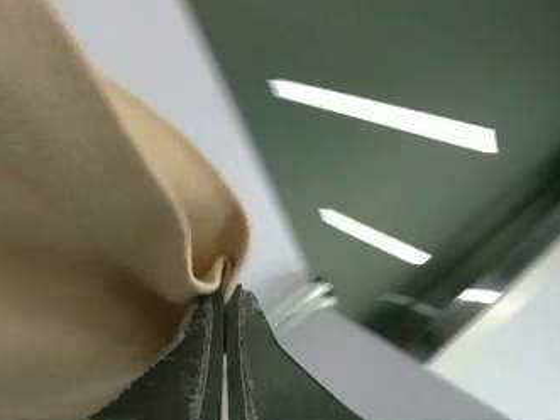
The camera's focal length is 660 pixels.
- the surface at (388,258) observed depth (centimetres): 85
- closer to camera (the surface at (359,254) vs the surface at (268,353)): surface at (268,353)
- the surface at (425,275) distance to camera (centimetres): 90
